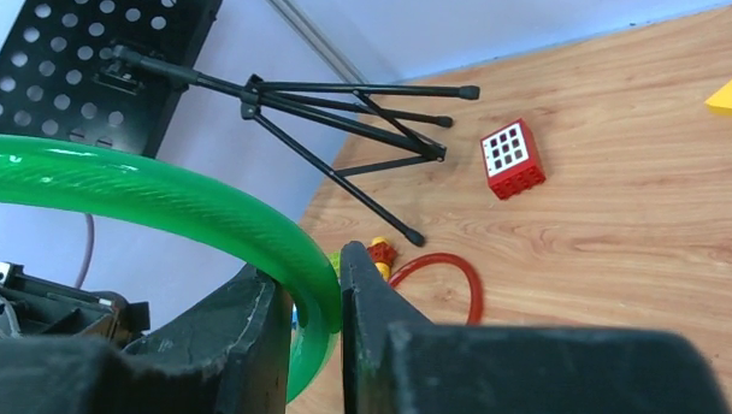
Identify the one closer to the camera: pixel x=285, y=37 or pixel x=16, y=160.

Pixel x=16, y=160

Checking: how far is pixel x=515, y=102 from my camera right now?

77.7 centimetres

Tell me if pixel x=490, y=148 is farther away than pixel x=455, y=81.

No

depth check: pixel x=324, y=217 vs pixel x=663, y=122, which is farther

Pixel x=324, y=217

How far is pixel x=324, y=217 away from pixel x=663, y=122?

55.1 centimetres

